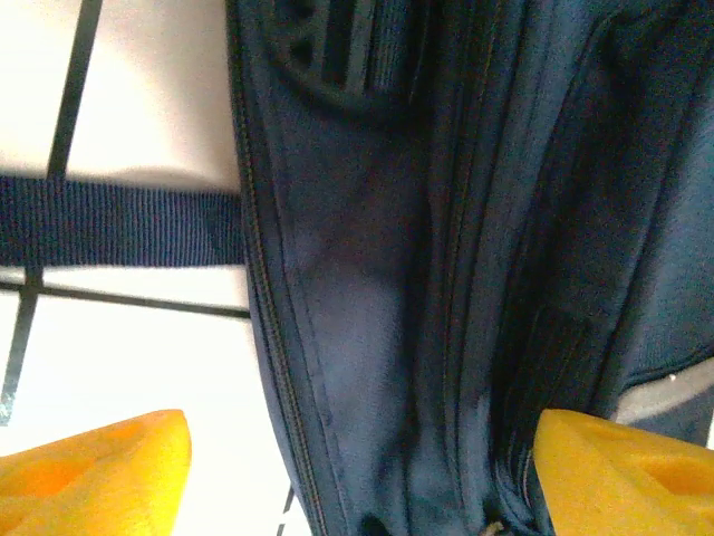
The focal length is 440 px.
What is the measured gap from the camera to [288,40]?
0.110 meters

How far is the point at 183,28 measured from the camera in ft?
0.385

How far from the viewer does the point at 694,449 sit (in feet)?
0.238

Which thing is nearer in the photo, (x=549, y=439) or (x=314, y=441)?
(x=549, y=439)

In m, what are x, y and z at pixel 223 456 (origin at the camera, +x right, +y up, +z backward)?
(-0.047, -0.067, -0.158)

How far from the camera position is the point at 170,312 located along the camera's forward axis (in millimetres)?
135

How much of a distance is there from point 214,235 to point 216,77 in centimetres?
4.5

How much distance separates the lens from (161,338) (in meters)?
0.135

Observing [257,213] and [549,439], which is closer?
[549,439]

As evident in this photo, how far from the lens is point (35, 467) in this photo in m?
0.069

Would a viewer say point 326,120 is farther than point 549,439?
Yes

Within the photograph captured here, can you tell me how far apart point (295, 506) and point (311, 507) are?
0.057m

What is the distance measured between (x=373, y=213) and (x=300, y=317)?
36mm

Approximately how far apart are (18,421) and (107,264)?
50 mm

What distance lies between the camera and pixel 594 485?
7.3 cm

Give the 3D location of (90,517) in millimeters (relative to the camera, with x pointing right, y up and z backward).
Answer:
(-36, -34, -60)

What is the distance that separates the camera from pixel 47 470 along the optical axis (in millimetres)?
71

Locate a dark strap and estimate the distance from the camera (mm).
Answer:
(112, 223), 119 mm
